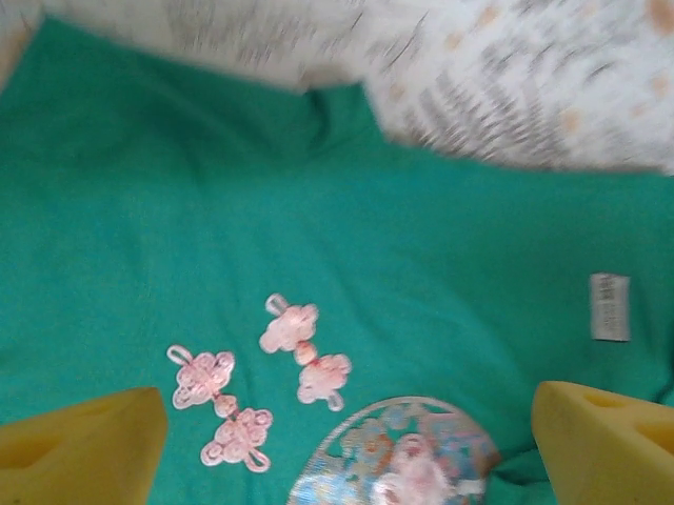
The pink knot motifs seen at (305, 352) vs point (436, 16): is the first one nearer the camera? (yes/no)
yes

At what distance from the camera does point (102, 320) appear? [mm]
181 mm

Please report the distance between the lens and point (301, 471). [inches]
8.1 in

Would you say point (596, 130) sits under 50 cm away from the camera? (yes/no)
yes

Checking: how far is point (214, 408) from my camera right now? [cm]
19.3 cm

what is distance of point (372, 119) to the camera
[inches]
9.4 in

